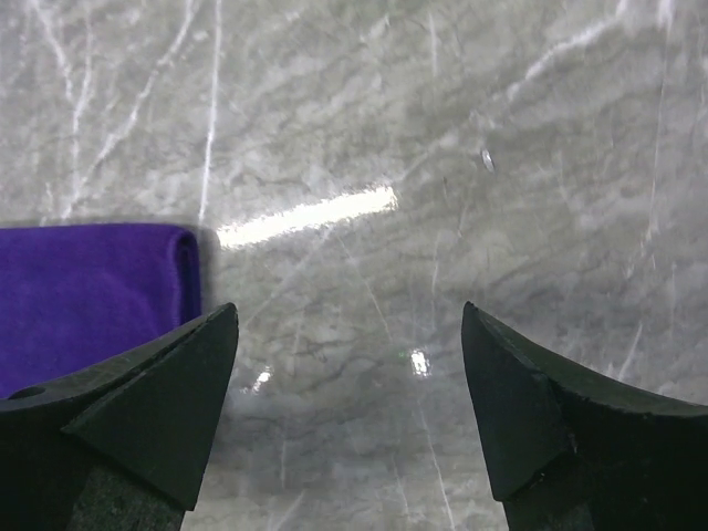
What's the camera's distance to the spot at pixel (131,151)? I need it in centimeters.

About 26.9 cm.

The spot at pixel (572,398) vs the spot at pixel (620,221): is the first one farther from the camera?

Nope.

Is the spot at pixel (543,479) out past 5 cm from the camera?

Yep.

